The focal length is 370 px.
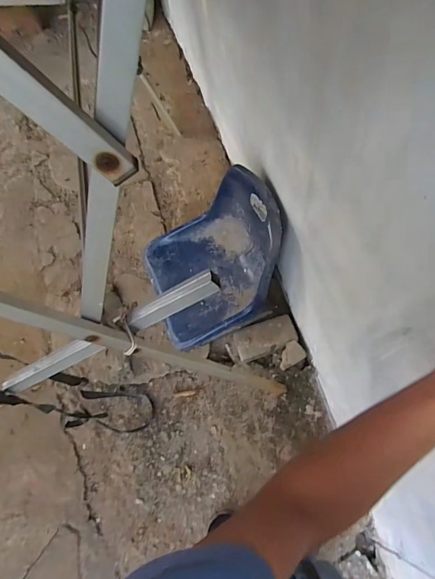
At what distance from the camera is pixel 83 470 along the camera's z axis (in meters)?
1.33

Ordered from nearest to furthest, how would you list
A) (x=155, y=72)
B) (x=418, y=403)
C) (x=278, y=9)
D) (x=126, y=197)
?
(x=418, y=403), (x=278, y=9), (x=126, y=197), (x=155, y=72)

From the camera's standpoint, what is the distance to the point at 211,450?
4.315 feet

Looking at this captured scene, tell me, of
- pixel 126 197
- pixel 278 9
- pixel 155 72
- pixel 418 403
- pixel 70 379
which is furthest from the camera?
pixel 155 72

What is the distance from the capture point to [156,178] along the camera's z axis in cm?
175.2

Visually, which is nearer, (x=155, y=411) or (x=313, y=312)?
(x=313, y=312)

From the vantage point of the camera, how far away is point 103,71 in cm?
34.1

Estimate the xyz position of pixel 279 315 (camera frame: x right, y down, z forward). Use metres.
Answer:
(0.234, 0.092, 1.386)

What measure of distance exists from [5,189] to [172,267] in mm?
981

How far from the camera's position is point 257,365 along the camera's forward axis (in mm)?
1346

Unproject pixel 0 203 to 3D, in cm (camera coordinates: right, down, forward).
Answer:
(-95.9, -39.0, 177.7)

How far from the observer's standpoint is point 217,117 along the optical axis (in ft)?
5.60

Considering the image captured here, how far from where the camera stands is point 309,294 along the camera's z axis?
1.12 metres

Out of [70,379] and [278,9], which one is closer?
[278,9]

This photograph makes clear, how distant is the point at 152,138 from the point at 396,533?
182.9 centimetres

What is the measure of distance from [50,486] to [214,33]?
1610mm

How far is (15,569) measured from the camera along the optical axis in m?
1.25

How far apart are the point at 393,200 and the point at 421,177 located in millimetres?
74

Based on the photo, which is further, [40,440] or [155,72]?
[155,72]

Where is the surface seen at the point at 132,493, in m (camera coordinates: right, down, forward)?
(-0.276, 0.681, 1.328)

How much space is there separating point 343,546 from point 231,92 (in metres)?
1.58

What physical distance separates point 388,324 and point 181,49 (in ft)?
6.79

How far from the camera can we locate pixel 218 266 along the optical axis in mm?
1423
